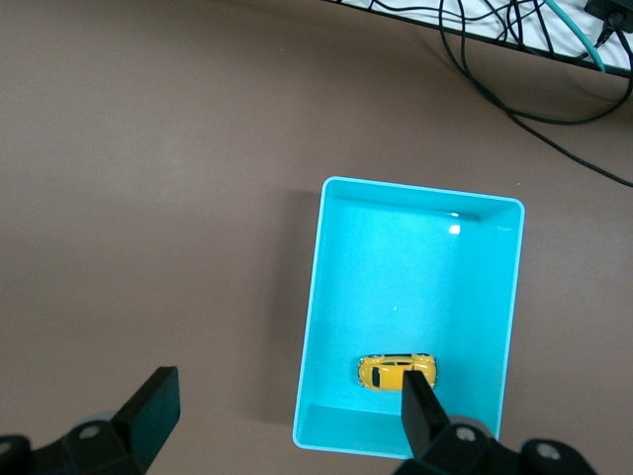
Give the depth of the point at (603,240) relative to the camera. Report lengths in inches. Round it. 22 inches
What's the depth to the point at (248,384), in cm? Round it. 54 centimetres
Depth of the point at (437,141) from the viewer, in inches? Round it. 22 inches
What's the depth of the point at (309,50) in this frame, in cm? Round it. 56 centimetres
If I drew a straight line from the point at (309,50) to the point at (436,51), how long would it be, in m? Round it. 0.19 metres
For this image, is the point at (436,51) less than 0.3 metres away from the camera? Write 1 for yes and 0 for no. 0
